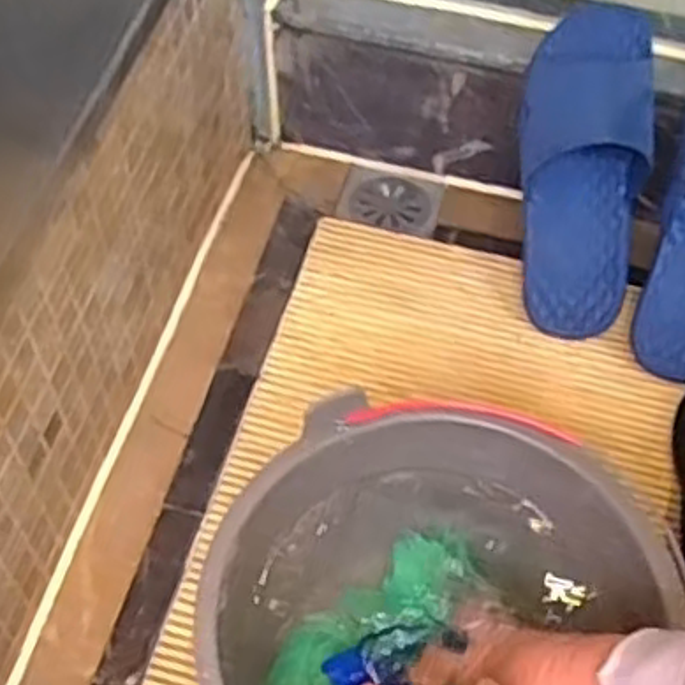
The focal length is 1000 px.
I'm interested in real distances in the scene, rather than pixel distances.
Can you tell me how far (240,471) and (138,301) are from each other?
16.3 centimetres

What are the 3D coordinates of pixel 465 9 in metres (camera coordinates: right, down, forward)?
(0.114, -0.307, 0.955)

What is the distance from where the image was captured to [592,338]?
3.066 feet

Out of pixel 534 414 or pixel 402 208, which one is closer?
pixel 534 414

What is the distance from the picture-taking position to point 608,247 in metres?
0.923

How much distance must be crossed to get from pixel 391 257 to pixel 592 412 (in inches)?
9.46

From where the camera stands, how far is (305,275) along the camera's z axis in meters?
0.955

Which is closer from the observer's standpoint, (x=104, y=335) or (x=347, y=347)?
(x=104, y=335)

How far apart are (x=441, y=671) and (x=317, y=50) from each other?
1.942 feet

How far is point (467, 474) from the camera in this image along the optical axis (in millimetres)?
678

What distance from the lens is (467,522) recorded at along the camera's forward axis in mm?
697

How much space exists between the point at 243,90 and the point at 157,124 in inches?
8.47

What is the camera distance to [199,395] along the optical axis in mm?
884

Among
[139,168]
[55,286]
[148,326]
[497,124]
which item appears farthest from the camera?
[497,124]

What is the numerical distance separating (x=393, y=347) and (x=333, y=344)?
5.5 cm

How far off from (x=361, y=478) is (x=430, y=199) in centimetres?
43.7

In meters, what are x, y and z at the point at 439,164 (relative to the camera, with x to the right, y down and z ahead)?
(0.100, -0.182, 1.049)

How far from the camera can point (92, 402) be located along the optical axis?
30.55 inches

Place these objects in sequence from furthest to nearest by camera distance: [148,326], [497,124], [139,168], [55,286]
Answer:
1. [497,124]
2. [148,326]
3. [139,168]
4. [55,286]

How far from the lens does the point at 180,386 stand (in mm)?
887

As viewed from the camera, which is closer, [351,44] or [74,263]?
[74,263]

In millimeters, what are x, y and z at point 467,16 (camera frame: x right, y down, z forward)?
(116, -301, 958)

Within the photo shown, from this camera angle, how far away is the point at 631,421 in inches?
34.67
